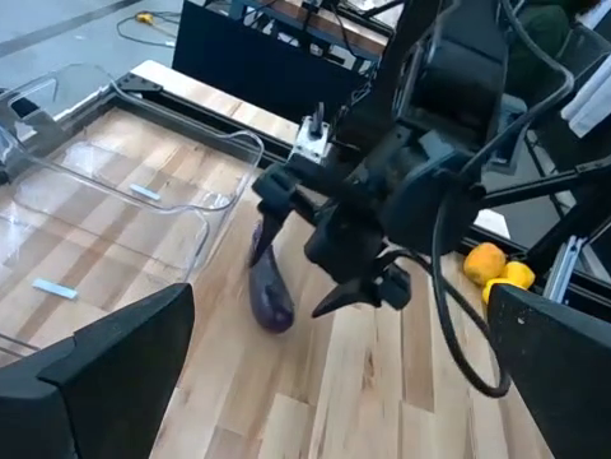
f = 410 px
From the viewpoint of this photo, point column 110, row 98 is 62.6 centimetres away.
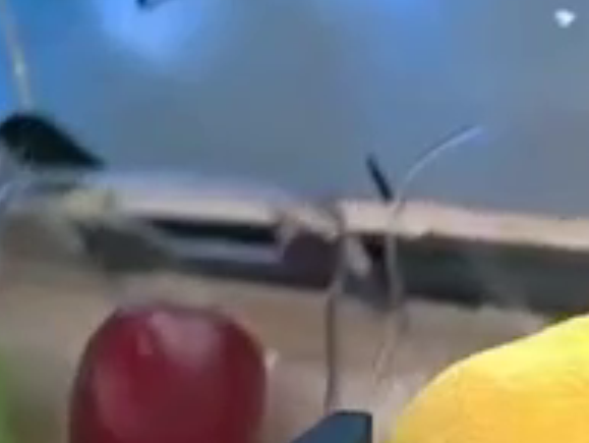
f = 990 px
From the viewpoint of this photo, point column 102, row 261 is 50.7 centimetres away.
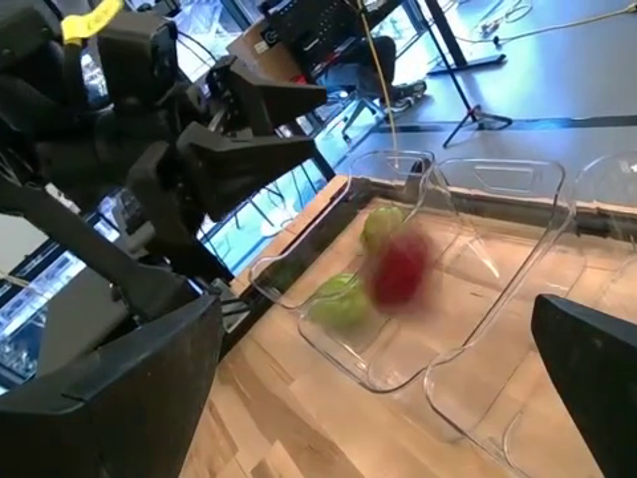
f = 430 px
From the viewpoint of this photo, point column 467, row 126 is 255.6 centimetres away.
